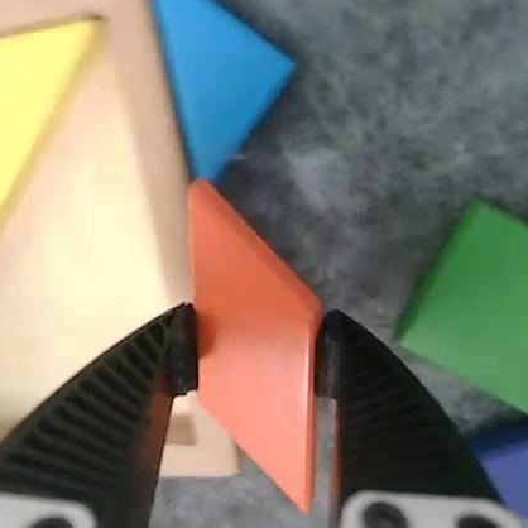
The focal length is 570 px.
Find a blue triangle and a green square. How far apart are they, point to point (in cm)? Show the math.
Blue triangle: pixel (211, 71), depth ≈ 11.7 cm
Green square: pixel (514, 310), depth ≈ 12.0 cm
Gap in the image plane ≈ 8.0 cm
Depth gap = 12.0 − 11.7 = 0.3 cm
Total distance = √(gap in the image plane² + depth gap²) = √(8.0² + 0.3²) = 8.0 cm
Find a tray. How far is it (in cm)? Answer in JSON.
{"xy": [153, 121], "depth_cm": 12.2}
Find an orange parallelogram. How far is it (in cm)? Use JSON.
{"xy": [255, 335], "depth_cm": 11.4}
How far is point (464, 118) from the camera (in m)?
0.119
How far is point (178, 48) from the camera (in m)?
0.117
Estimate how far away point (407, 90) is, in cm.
11.9
